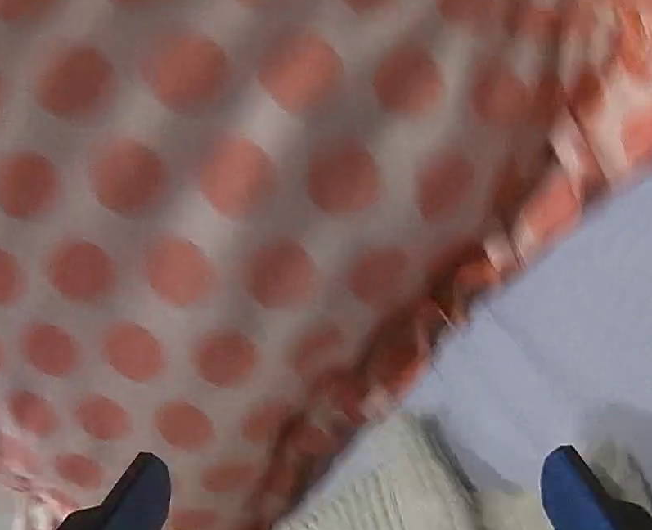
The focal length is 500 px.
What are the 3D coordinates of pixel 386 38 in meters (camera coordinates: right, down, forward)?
(0.023, -0.091, 0.186)

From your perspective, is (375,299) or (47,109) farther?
(375,299)

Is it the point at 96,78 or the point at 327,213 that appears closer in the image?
the point at 96,78

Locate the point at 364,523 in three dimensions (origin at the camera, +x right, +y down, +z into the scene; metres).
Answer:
(0.016, 0.116, 0.207)

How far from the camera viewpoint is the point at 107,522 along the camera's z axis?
80 millimetres

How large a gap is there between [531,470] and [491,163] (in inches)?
5.15

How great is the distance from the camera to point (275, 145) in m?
0.191

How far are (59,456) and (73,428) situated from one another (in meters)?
0.028

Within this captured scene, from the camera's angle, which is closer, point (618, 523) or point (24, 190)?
point (618, 523)

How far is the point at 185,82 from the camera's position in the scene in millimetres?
179

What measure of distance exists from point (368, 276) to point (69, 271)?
5.23 inches

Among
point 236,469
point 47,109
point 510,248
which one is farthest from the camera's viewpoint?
point 236,469

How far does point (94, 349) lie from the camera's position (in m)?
0.216

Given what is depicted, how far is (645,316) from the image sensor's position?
0.144 metres

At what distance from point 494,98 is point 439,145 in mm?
35

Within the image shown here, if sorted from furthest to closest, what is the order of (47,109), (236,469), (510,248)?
(236,469) → (510,248) → (47,109)

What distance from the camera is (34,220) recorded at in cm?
18.7

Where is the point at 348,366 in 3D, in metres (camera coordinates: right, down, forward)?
(0.011, 0.052, 0.257)

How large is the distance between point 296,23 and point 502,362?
0.507ft

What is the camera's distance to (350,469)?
237 millimetres

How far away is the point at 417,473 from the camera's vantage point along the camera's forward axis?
0.193 m

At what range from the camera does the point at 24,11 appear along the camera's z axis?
152 mm
